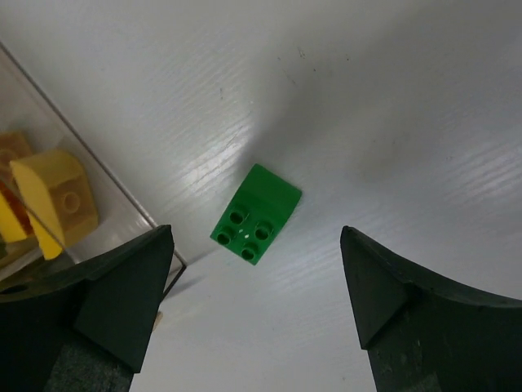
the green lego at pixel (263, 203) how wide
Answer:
3.1 centimetres
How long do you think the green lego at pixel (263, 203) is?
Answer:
4.9 centimetres
